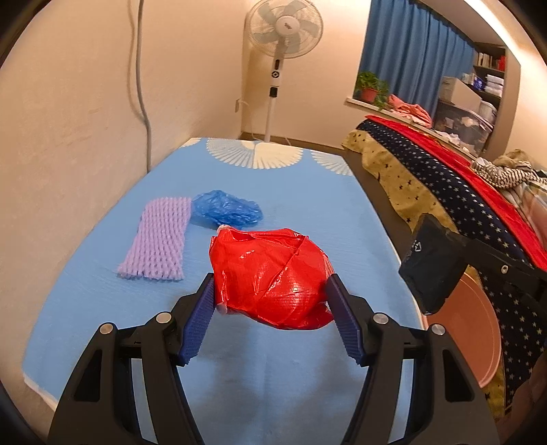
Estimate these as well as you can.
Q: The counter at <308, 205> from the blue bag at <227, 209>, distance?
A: 15 centimeters
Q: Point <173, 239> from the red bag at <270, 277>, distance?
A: 19 centimeters
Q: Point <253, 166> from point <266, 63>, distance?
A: 120 centimeters
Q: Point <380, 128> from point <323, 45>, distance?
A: 85 centimeters
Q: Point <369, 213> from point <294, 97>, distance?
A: 130 centimeters
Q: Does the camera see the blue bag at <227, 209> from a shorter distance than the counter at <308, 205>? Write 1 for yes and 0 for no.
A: 1
